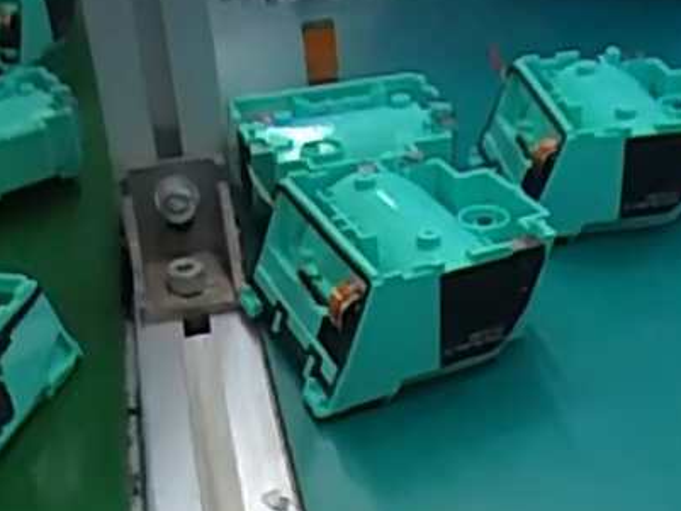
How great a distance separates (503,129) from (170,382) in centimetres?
17.3

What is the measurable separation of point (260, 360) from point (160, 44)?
11.4 centimetres

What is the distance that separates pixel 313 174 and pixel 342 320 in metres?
0.07

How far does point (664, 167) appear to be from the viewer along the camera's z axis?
36.3cm

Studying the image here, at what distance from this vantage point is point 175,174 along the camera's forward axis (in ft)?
1.20

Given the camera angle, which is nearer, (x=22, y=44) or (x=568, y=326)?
(x=568, y=326)

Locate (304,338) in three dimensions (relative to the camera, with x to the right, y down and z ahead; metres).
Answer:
(-0.010, 0.024, 0.311)

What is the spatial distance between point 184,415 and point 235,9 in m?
0.42

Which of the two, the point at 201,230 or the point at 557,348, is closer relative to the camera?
the point at 557,348

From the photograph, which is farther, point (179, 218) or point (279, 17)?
point (279, 17)

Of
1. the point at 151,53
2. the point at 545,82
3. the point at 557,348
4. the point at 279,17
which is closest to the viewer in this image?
the point at 557,348

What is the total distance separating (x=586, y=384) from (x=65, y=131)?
247 millimetres

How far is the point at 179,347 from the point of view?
1.104 feet

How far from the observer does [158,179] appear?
1.203 ft

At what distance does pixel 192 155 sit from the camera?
371 millimetres

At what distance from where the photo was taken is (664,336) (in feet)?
1.06

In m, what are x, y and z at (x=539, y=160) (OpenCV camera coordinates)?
(0.068, -0.032, 0.376)

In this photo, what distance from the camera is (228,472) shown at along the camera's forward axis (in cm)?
28.0

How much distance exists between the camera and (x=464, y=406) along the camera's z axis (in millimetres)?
302

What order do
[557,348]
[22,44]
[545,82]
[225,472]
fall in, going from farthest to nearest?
[22,44] > [545,82] > [557,348] > [225,472]

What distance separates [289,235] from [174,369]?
56 millimetres

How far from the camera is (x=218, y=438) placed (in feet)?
0.96

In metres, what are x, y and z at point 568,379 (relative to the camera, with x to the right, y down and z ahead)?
(0.065, 0.035, 0.313)
